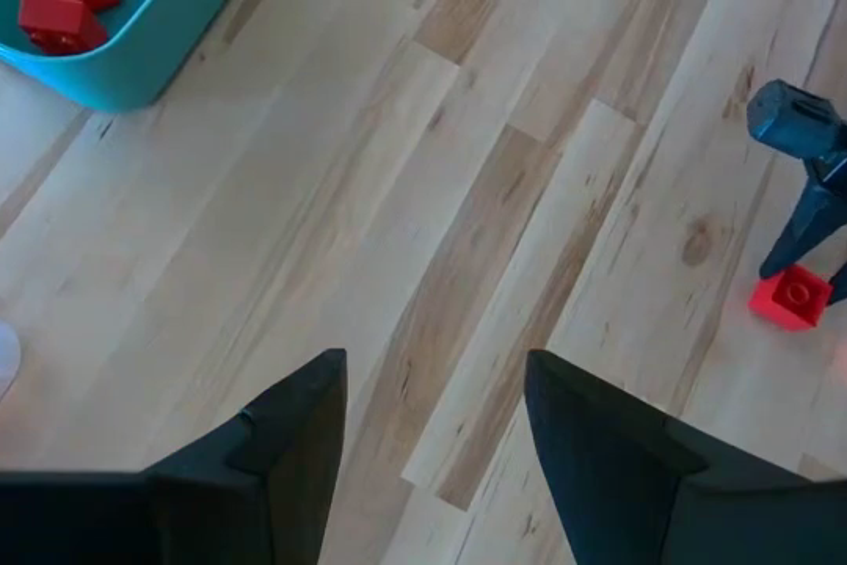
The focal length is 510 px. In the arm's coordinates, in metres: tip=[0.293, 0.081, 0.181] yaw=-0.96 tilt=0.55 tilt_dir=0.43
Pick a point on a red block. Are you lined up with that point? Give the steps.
Red block: pixel (791, 297)
Going straight down, the gripper lands at: (382, 381)
Offset right in the image ≈ 0.256 m
Offset up in the image ≈ 0.050 m
Image right, in the arm's axes = (cos(yaw), sin(yaw)) = (cos(-0.96), sin(-0.96)) = (0.574, -0.819)
Image up, in the arm's axes = (-sin(yaw), cos(yaw)) = (0.819, 0.574)
Move = offset right × image right + offset up × image up = 0.256 × (0.574, -0.819) + 0.050 × (0.819, 0.574) = (0.188, -0.181) m
New position = tip + move = (0.293, 0.081) + (0.188, -0.181) = (0.481, -0.100) m
Distance to move = √(0.188² + (-0.181)²) = 0.261 m
Lined up (within 0.02 m)? 0.261 ≥ 0.02, so no
